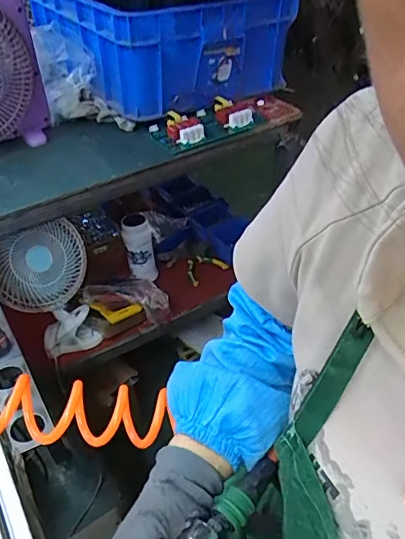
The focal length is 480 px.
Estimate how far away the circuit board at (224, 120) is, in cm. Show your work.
Edge pixels: (152, 141), (288, 102)
Physical span ≈ 30.0 cm
Span in the image = √((288 - 152)² + (141 - 102)²) = 141 px
Distance from the camera = focal length × physical span / span in the image = 480 × 30.0 / 141 = 102.1 cm
